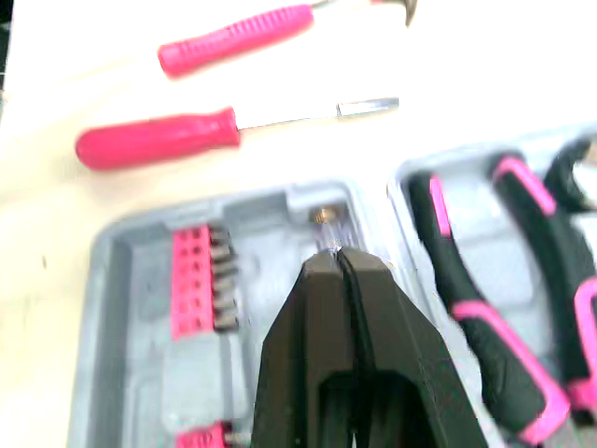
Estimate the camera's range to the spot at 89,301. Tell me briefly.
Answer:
The spot at 89,301 sits 14.2 cm from the camera.
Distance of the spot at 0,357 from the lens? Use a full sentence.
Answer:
The estimated depth of the spot at 0,357 from the camera is 16.6 cm.
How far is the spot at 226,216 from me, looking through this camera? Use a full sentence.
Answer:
The estimated depth of the spot at 226,216 from the camera is 15.9 cm.
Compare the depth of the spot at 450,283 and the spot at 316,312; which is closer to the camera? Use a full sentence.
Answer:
From the camera's viewpoint, the closer of the spot at 450,283 and the spot at 316,312 is the spot at 316,312.
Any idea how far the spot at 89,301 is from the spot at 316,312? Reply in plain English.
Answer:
Straight-line distance, the spot at 89,301 to the spot at 316,312: 11.5 cm.
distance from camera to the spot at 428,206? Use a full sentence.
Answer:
In camera coordinates, the spot at 428,206 has a depth of 14.7 cm.
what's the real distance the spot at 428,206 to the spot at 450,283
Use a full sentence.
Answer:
Taking depth into account, the spot at 428,206 and the spot at 450,283 are 3.2 cm apart.
